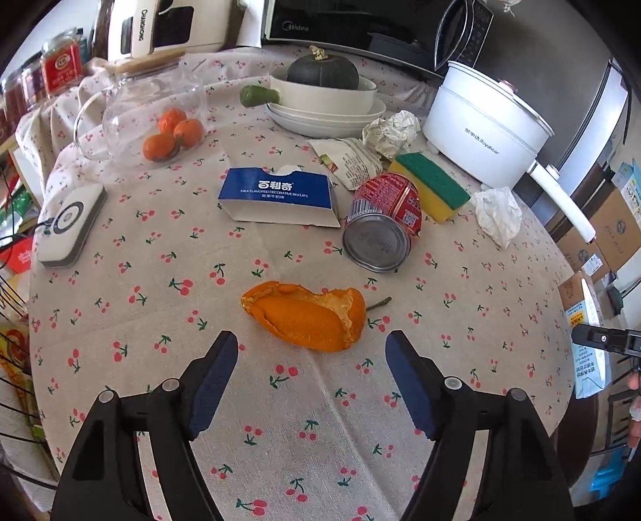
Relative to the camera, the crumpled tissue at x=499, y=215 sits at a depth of 22.4 cm.
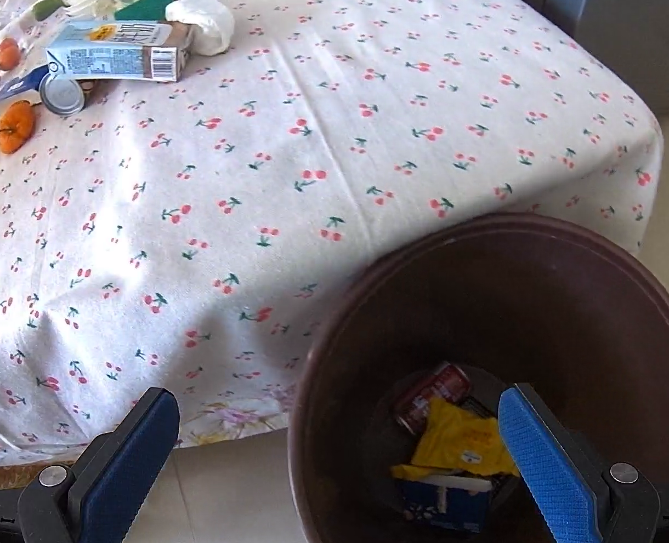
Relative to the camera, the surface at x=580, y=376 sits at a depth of 29.0 cm.
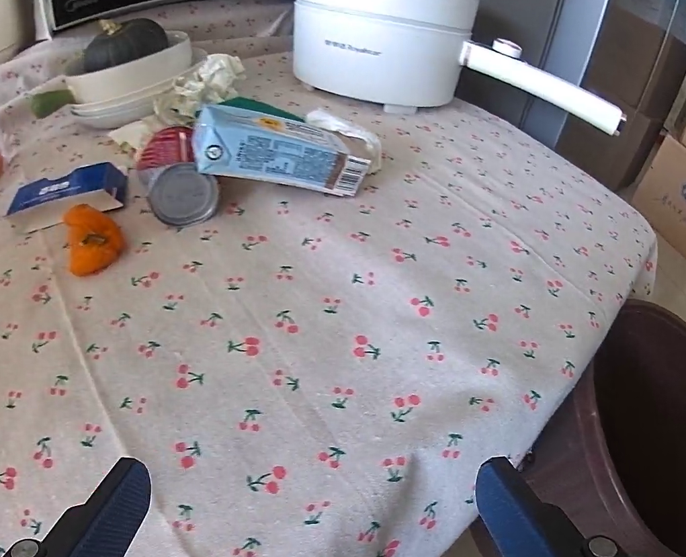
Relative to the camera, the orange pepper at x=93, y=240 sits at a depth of 23.2 cm.
